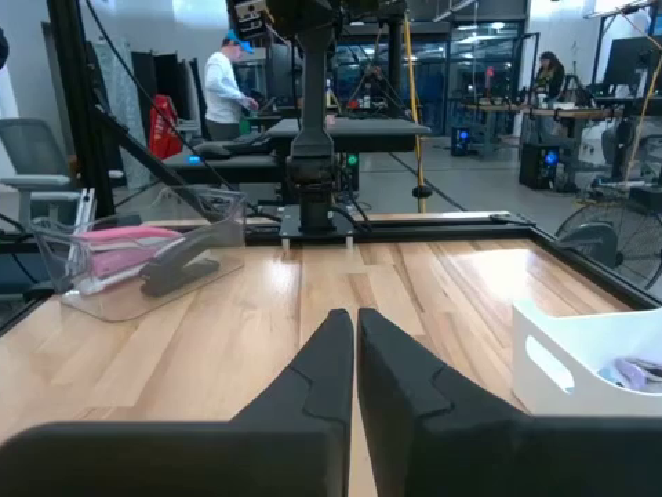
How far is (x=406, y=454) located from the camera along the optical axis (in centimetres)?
6.7

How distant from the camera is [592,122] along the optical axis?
486.3cm

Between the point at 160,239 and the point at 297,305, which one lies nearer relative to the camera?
the point at 297,305

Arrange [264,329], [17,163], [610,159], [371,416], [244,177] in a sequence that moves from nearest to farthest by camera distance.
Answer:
[371,416] < [264,329] < [244,177] < [17,163] < [610,159]

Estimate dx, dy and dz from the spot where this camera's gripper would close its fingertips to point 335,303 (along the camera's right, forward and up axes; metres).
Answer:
(-0.001, 0.445, -0.048)

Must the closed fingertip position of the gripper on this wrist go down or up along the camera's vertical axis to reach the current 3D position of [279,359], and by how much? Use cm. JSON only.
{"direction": "down", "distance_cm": 8.9}

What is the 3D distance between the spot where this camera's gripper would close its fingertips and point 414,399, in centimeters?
4.5

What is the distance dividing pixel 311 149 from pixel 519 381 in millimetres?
472

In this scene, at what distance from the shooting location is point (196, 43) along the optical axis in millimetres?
5436

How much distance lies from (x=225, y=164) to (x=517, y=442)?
128.3 cm

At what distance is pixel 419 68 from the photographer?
5473mm

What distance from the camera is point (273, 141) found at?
1.29m

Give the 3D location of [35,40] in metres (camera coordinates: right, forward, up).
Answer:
(-3.054, 4.457, 2.142)

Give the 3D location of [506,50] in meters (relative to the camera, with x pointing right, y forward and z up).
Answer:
(2.029, 5.257, 2.292)

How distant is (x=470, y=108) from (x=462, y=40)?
2.566 feet

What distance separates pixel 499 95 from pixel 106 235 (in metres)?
5.61

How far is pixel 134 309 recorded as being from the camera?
533 mm

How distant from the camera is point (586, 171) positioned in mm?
5015

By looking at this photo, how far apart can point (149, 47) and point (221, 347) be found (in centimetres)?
595.7

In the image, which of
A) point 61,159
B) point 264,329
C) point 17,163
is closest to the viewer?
point 264,329

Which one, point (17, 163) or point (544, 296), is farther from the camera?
point (17, 163)

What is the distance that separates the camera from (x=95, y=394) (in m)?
0.39

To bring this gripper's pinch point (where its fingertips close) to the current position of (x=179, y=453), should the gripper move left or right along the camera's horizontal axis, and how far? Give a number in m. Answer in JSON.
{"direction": "left", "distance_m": 0.017}

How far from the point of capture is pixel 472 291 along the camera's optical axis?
582 mm

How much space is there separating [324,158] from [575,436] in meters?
0.70

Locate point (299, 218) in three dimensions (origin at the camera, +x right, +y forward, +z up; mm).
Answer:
(-55, 781, 52)

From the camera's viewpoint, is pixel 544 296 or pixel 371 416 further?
pixel 544 296
